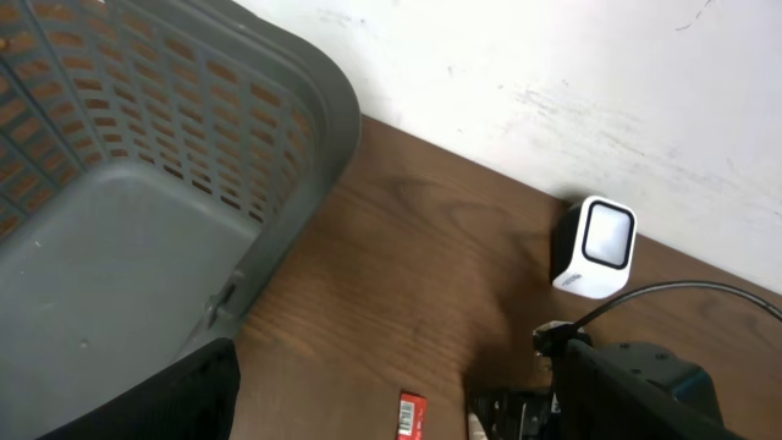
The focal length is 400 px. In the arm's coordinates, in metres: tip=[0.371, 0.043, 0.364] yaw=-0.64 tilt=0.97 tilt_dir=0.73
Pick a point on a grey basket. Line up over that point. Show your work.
Grey basket: pixel (180, 116)
Going straight down, the gripper lands at: (290, 411)
Error right in the picture ~ -0.143 m
Error up in the picture ~ 0.244 m
Picture right, in the arm's axes = (cos(yaw), sin(yaw)) = (cos(-0.64), sin(-0.64)) = (0.802, -0.597)
Picture up, in the arm's axes = (-sin(yaw), cos(yaw)) = (0.597, 0.802)
Move = error right * picture right + error up * picture up = -0.143 * (0.802, -0.597) + 0.244 * (0.597, 0.802) = (0.031, 0.281) m
Target = tip + move = (0.371, 0.043) + (0.031, 0.281) = (0.402, 0.324) m
Distance to move = sqrt(0.031**2 + 0.281**2) = 0.283 m
Lined up to begin with (within 0.02 m)? 0.283 >= 0.02, so no
